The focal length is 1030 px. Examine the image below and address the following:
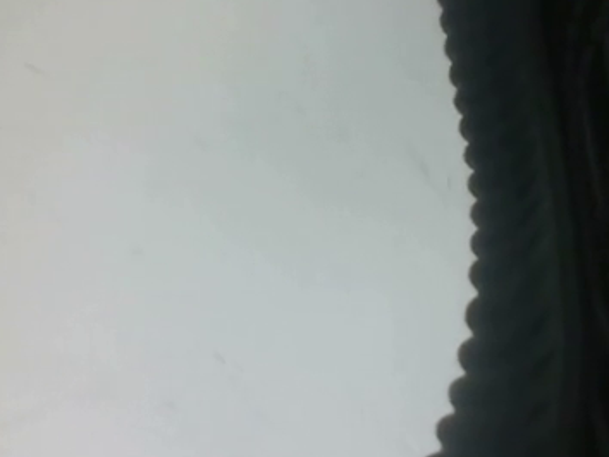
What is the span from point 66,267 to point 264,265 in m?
0.07

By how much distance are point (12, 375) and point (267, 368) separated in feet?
0.29

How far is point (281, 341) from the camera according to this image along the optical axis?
377 millimetres

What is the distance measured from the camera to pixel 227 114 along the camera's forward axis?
0.38 metres

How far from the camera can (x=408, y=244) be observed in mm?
396

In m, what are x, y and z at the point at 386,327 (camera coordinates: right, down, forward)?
(0.031, 0.037, 0.389)

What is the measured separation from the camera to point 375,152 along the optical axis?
398 millimetres

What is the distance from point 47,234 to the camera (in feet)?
1.18

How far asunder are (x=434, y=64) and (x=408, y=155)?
0.129 ft

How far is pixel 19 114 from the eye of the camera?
1.193 ft

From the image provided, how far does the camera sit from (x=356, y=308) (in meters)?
0.39

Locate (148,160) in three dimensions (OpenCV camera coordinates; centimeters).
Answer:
(-5.6, -2.4, 37.3)

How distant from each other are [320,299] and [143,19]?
0.399 feet

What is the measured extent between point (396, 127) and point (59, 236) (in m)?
0.13

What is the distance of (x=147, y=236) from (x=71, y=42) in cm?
7.4

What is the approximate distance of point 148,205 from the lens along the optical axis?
14.60 inches

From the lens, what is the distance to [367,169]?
15.60 inches

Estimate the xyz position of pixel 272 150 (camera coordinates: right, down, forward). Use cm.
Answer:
(-1.2, -2.9, 38.7)
